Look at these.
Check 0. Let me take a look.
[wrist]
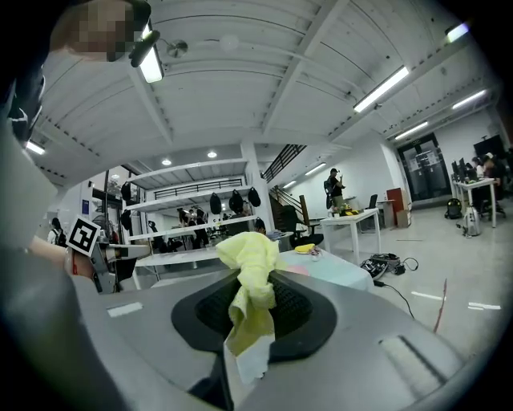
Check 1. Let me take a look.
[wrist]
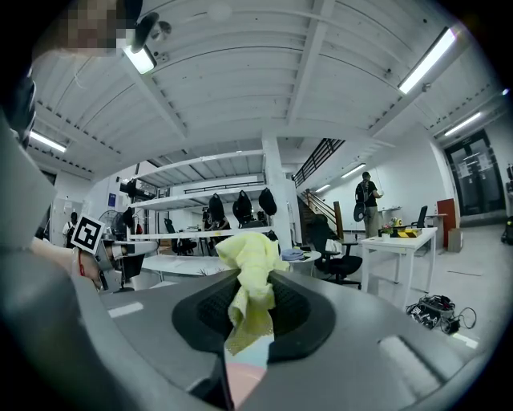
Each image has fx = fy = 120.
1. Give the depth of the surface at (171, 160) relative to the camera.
5.06 meters
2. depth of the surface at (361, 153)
2.87 meters
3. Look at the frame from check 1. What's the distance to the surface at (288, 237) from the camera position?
1.48 meters
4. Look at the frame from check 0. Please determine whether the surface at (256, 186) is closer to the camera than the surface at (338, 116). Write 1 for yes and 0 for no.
1
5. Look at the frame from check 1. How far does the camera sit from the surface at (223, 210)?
1.18 meters
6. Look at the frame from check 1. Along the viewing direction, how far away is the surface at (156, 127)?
1.58 meters
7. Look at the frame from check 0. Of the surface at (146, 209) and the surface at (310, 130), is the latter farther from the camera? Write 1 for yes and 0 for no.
1
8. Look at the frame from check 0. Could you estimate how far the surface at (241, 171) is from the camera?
2.11 meters
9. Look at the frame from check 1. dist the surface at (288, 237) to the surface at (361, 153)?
3.78 meters
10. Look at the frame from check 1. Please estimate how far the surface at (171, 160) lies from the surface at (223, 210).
5.95 meters
